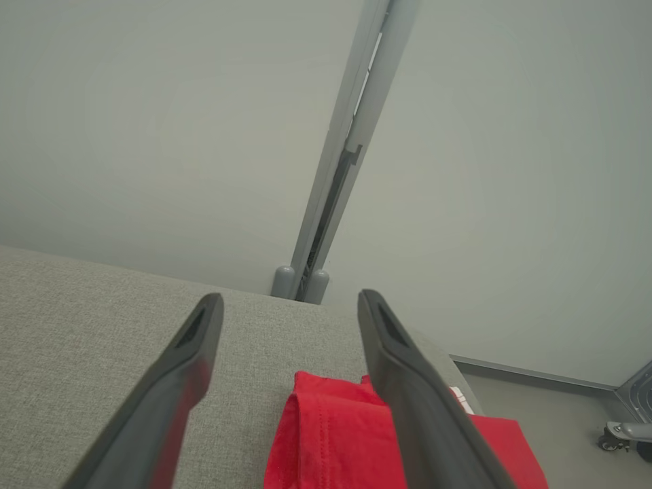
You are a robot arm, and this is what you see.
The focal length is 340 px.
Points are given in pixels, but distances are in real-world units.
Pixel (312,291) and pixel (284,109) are 34.1 centimetres apart.
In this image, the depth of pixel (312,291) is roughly 68.3 centimetres.
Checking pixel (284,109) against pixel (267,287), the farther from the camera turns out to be pixel (267,287).
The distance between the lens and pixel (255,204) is 60.5 centimetres.
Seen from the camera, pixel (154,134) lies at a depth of 53.0 centimetres.
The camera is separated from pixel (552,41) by 52.9 centimetres.
